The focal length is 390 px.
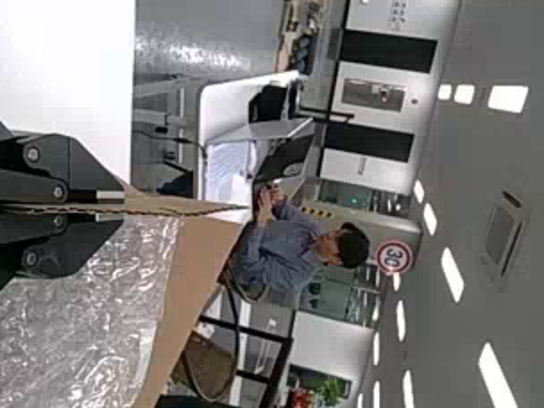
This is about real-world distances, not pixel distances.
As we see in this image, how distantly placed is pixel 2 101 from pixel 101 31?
14.9 cm

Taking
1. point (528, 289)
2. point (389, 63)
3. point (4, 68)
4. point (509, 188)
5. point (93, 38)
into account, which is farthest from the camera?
point (389, 63)

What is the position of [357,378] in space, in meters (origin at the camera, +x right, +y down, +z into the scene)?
(2.247, 4.615, 10.122)

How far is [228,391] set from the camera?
1.749m

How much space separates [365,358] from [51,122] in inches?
426.33

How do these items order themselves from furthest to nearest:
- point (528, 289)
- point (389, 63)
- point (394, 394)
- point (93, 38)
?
point (389, 63), point (394, 394), point (528, 289), point (93, 38)

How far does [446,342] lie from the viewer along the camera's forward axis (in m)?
5.073

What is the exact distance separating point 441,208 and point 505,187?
2.529 meters

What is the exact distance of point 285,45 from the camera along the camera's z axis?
4276 mm

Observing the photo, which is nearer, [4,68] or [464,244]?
[4,68]

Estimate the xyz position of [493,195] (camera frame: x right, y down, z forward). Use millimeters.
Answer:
(2598, -94, 4477)

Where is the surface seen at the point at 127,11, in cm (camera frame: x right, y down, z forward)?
(-17.8, -23.9, 48.2)

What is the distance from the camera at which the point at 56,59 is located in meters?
0.405

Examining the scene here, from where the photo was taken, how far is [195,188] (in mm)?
1079

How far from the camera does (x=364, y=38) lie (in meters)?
9.040

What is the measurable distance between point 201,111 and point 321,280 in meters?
9.659

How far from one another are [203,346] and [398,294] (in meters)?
7.954

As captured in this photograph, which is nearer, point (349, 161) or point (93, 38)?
point (93, 38)

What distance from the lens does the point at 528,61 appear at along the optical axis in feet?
13.770

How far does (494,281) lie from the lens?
3.943 metres

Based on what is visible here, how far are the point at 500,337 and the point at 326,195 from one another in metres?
6.545

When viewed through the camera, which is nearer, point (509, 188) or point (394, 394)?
point (509, 188)

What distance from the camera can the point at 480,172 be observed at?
504.2 centimetres
